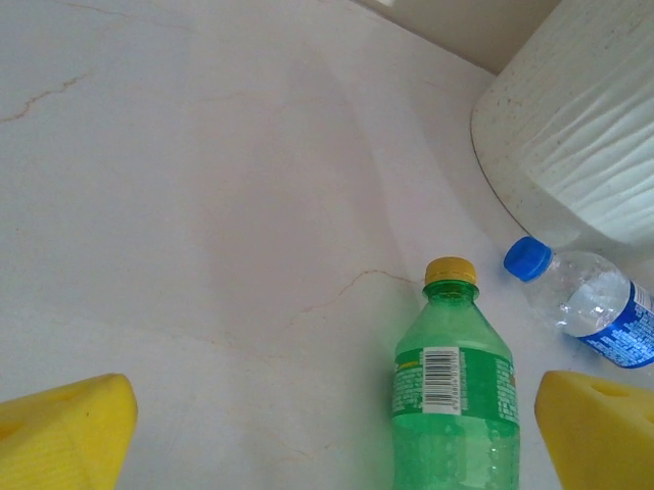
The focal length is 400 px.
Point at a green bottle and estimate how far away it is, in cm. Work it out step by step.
Position in the image: (456, 398)
Edge pixels: (395, 373), (512, 373)
Span in the image = 512 - 395 = 117 px
Actual span ≈ 5.6 cm
Depth = focal length · actual span / span in the image = 400 · 5.6 / 117 = 19.1 cm
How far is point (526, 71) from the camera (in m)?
0.319
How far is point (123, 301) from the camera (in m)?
0.192
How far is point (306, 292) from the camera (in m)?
0.234
